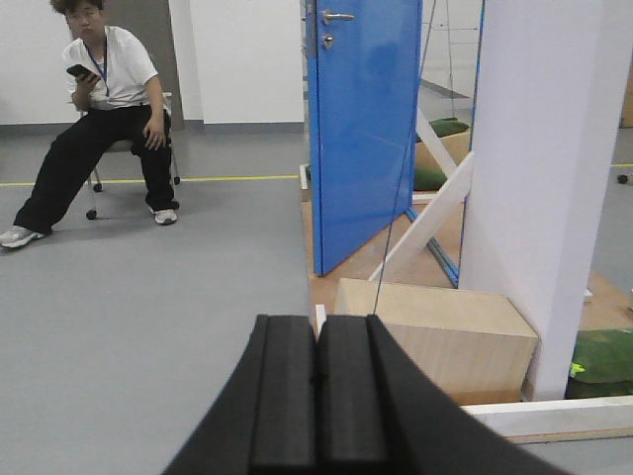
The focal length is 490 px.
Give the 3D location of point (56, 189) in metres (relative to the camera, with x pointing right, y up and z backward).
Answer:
(-1.344, 0.166, -2.535)

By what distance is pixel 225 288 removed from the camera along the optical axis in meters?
2.021

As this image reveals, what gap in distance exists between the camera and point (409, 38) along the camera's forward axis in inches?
91.66

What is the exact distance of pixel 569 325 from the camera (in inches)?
48.09

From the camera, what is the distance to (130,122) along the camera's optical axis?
103.63 inches

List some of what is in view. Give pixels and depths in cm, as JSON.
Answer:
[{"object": "blue door", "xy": [364, 129], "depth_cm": 211.7}, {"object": "white pillar", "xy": [544, 178], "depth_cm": 121.7}, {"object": "silver lever handle", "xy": [334, 17], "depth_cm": 170.9}, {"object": "seated person", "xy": [94, 119], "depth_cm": 258.1}, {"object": "round lock", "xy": [326, 43], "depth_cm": 172.2}]

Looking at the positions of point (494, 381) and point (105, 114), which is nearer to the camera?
point (494, 381)

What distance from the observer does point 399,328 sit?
121.0cm

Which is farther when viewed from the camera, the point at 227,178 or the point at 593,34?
the point at 227,178

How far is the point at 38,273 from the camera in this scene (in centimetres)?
219.0

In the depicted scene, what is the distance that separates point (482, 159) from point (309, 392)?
5.302 feet

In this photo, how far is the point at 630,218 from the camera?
2683 millimetres

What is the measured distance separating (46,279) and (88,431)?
1038mm

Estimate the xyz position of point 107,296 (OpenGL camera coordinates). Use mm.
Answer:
(-852, -305, -1992)

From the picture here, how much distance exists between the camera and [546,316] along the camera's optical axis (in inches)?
48.26

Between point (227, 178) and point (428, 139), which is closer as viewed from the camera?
point (428, 139)

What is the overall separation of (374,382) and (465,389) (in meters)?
1.320

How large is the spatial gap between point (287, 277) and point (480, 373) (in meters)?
0.999
